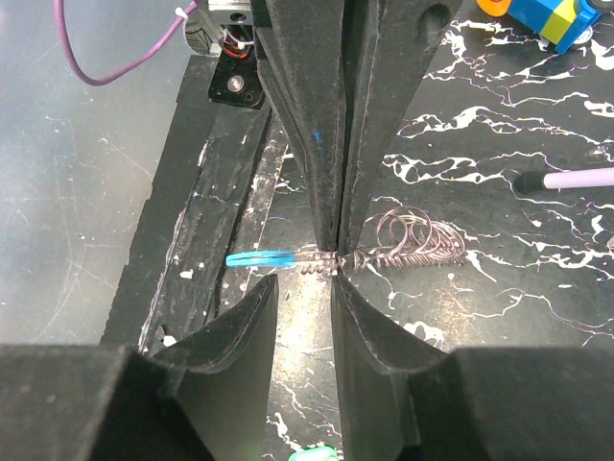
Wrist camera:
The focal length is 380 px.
- closer to camera: the spot at pixel <58, 215> or the spot at pixel <379, 143>?
- the spot at pixel <379, 143>
- what is distance of the spot at pixel <48, 36> to the camera
- 54 centimeters
- In terms of depth, which comes first from the camera: the spot at pixel <340, 245> or the spot at pixel <238, 352>?
- the spot at pixel <238, 352>
- What is the depth value of the spot at pixel <269, 124>?
- 44 centimeters
- Estimate depth: the spot at pixel <200, 177>.
- 44 centimeters
